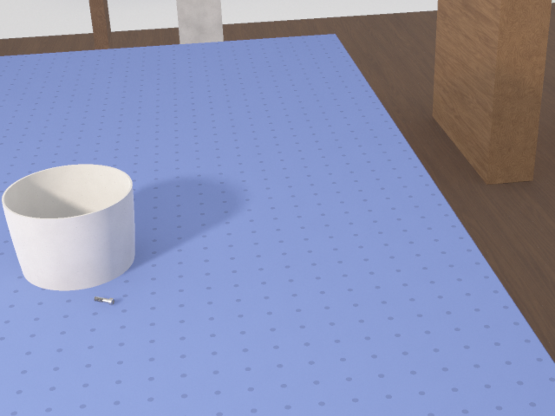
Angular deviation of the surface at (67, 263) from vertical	5°
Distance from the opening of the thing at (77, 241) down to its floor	8.9 centimetres
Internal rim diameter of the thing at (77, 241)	13.9 centimetres
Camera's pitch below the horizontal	27°
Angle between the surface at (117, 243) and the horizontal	85°
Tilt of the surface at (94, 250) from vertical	5°
